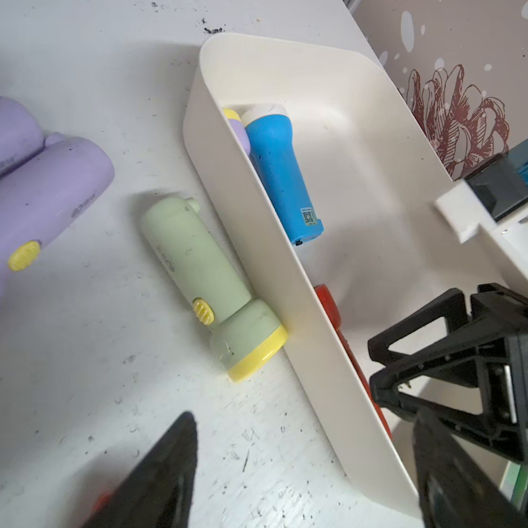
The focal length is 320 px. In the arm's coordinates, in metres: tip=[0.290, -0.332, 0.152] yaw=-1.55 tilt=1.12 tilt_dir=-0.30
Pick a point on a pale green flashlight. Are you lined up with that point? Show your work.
Pale green flashlight: pixel (209, 278)
Spot straight below the gripper: (177, 438)
Error right in the image ~ -0.007 m, after correcting for the viewing angle (in raw pixels, the point is right of the landing spot)
Error up in the image ~ 0.082 m
Image right, in the arm's axes = (cos(yaw), sin(yaw)) = (cos(-1.55), sin(-1.55)) = (0.021, -1.000)
Image up, in the arm's axes = (-sin(yaw), cos(yaw)) = (1.000, 0.021)
Move = error right * image right + error up * image up = -0.007 * (0.021, -1.000) + 0.082 * (1.000, 0.021) = (0.082, 0.009) m
New position = tip + move = (0.290, -0.332) + (0.082, 0.009) = (0.372, -0.323) m
Distance to move = sqrt(0.082**2 + 0.009**2) = 0.082 m
Lined up (within 0.02 m)? 0.082 >= 0.02, so no
